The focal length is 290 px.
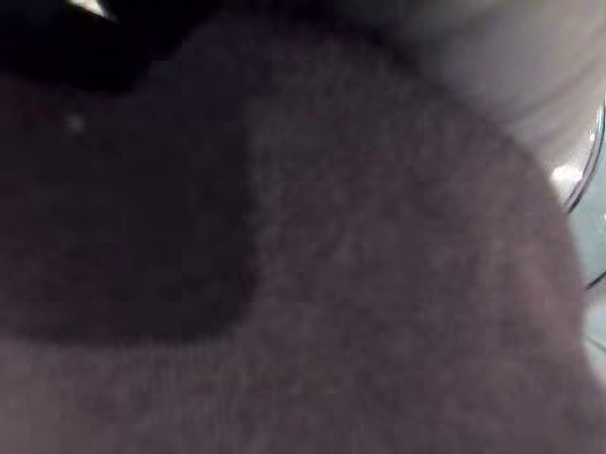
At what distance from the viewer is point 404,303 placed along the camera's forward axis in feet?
0.197

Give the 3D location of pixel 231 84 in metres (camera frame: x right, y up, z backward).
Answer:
(-0.017, 0.034, -0.064)

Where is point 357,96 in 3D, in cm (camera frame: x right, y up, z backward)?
(1.1, 3.4, -6.8)

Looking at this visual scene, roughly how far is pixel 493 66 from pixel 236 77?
0.169 ft

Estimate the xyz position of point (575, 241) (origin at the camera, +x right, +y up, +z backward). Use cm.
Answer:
(8.1, -0.2, -8.8)

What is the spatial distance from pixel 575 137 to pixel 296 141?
0.080 metres

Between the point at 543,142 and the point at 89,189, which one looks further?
the point at 543,142

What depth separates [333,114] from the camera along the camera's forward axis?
0.217ft

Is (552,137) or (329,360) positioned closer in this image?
(329,360)

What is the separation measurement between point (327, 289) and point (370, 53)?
0.059 metres

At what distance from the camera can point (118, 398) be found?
4.5 cm

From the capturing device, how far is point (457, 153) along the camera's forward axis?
0.062 meters

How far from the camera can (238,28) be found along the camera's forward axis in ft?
0.215

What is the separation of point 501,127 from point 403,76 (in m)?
0.027

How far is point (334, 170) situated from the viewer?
0.202 ft

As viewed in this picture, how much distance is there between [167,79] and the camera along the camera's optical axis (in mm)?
63

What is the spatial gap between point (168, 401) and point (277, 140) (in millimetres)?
52

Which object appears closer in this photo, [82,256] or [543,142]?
[82,256]

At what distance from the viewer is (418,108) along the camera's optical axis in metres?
0.068

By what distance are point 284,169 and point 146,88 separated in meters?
0.034

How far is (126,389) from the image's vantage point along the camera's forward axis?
4.7cm
